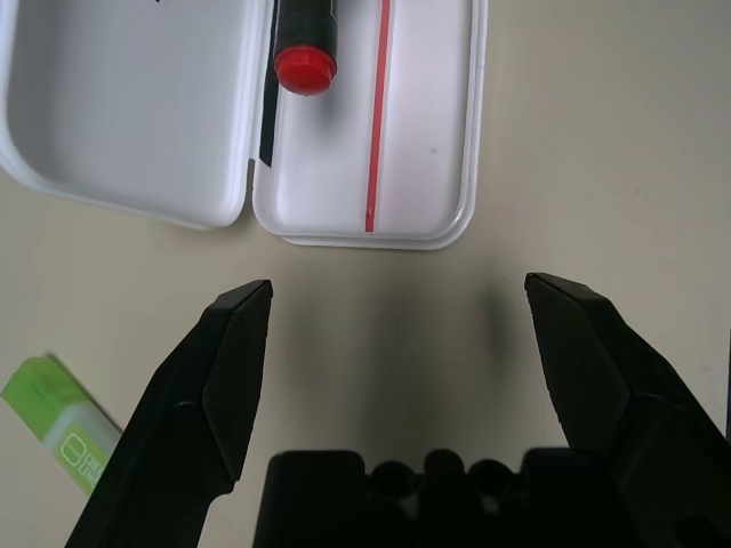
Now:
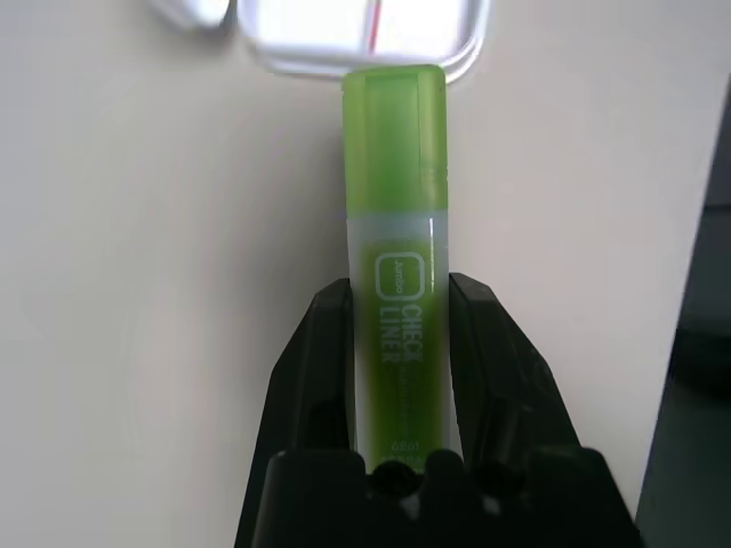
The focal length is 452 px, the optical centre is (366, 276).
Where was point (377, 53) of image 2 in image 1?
[376, 231]
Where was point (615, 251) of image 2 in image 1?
hidden
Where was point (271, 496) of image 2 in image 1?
on the gripper
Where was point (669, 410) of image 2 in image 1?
out of view
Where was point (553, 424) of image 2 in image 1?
on the gripper
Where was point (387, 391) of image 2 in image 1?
out of view
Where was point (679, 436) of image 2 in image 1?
out of view
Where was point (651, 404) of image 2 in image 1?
out of view
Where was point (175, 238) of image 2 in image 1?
hidden
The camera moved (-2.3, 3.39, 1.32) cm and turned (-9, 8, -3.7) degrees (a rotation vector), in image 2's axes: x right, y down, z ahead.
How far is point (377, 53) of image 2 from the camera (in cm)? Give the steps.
In image 1: (376, 231)
Lens distortion: small
With the camera's turn undone = (376, 231) rotated by (9, -8, 3.7) degrees = (317, 156)
Shift in y = 156 - 53 = 103 px
Pixels from centre = 156 - 276 = -120 px
Depth = (focal length · move down - pixels from centre · move ahead) / shift = (452 · 3.39 - (-120) · 1.32) / 103 = (1532.28 - (-158.4)) / 103 = 1690.68 / 103 = 16.4 cm
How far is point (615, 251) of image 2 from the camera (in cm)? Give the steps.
In image 1: hidden, so can't triangulate
Depth by eye ≈ 15.8 cm
